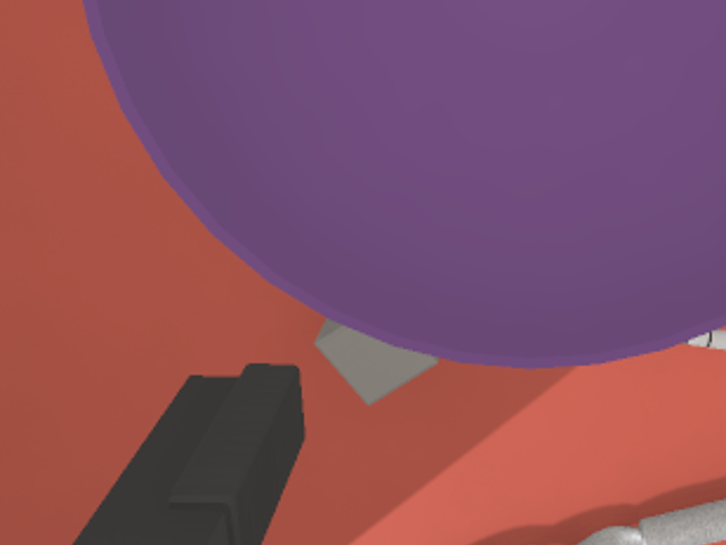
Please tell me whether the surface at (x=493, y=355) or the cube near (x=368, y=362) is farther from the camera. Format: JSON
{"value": "cube near (x=368, y=362)"}

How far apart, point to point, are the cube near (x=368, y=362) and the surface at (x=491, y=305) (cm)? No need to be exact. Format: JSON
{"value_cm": 6}

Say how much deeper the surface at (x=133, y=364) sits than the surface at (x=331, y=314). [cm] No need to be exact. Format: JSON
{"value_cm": 10}

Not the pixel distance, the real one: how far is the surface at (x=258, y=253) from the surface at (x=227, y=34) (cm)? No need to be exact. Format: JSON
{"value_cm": 6}

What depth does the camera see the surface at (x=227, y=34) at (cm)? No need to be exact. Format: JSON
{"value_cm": 21}

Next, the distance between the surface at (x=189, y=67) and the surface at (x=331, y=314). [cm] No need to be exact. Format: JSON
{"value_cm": 7}

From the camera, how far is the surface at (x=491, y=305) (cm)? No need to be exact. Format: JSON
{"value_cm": 21}

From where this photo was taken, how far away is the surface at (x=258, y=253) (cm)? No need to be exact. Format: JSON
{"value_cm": 20}

